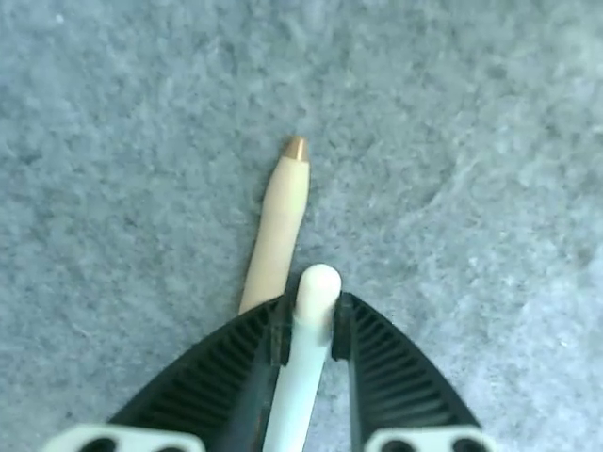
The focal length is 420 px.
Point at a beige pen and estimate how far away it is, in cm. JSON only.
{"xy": [281, 217], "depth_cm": 10.8}
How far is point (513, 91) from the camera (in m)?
0.105
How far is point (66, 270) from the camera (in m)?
0.118
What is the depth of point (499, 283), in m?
0.122
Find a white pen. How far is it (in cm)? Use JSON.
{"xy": [314, 288], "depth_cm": 11.5}
